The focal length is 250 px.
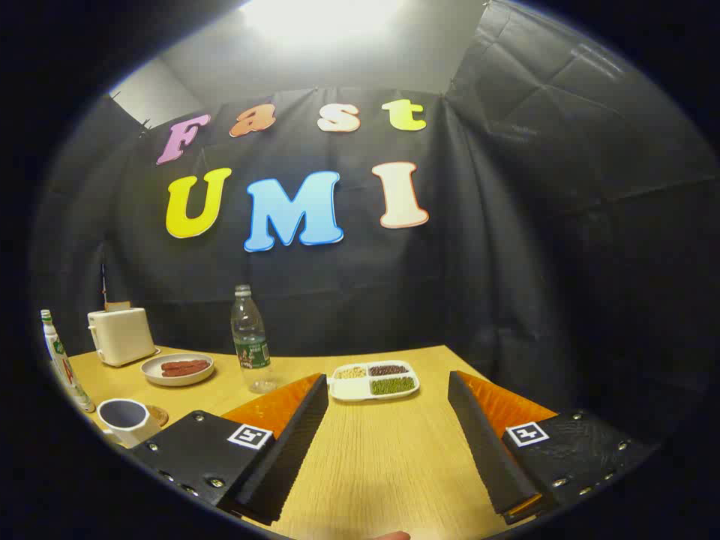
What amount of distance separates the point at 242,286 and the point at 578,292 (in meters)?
0.789

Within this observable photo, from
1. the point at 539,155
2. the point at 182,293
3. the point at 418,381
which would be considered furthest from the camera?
the point at 182,293

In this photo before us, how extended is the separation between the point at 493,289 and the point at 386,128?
83.3 centimetres

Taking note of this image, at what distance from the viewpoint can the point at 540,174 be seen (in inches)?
21.43

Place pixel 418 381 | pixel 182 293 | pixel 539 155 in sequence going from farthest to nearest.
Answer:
1. pixel 182 293
2. pixel 539 155
3. pixel 418 381

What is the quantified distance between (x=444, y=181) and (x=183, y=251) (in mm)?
1015

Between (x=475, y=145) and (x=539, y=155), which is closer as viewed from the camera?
(x=539, y=155)

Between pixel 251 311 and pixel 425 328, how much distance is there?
545 millimetres

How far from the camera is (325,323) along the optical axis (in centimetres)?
74.2

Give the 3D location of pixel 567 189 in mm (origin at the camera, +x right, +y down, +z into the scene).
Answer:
(563, -273, 468)

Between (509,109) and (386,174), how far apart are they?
58.0 centimetres

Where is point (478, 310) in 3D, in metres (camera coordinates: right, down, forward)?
(0.372, 0.145, 0.707)

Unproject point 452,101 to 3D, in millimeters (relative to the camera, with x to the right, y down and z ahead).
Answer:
(403, -949, 856)

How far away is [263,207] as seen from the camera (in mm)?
791

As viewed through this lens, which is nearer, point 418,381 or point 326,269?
point 418,381

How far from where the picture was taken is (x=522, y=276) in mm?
611

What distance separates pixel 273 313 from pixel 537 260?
32.57 inches

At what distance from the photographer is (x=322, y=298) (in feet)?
2.473

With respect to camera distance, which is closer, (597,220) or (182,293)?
(597,220)

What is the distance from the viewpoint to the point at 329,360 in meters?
0.524

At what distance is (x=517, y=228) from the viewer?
2.102ft

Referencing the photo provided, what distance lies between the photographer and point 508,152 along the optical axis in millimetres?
641

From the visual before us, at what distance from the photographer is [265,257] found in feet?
2.504
